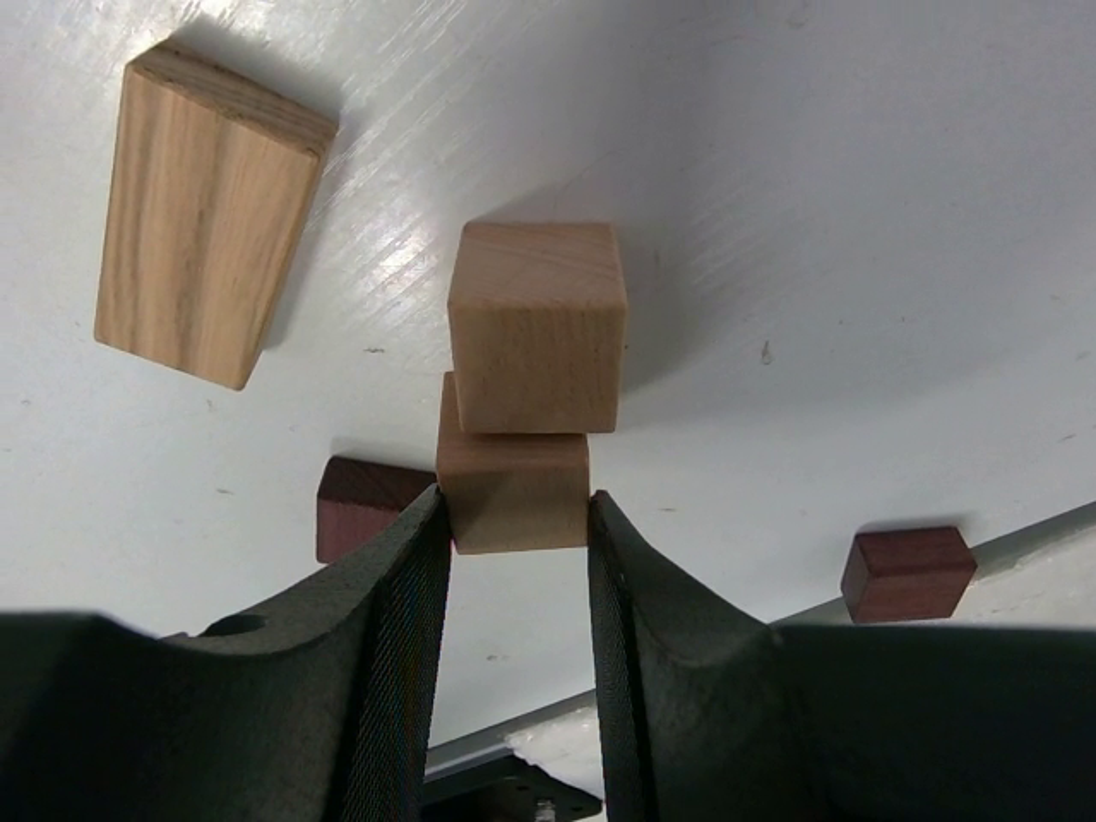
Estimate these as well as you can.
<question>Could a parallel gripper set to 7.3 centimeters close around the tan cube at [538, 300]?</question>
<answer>Yes.</answer>
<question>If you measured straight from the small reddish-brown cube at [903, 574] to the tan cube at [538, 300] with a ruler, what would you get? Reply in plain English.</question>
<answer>Straight-line distance, the small reddish-brown cube at [903, 574] to the tan cube at [538, 300]: 14.4 centimeters.</answer>
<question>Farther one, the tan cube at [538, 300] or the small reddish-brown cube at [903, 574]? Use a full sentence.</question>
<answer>Of the two, the tan cube at [538, 300] and the small reddish-brown cube at [903, 574], the farther is the small reddish-brown cube.</answer>
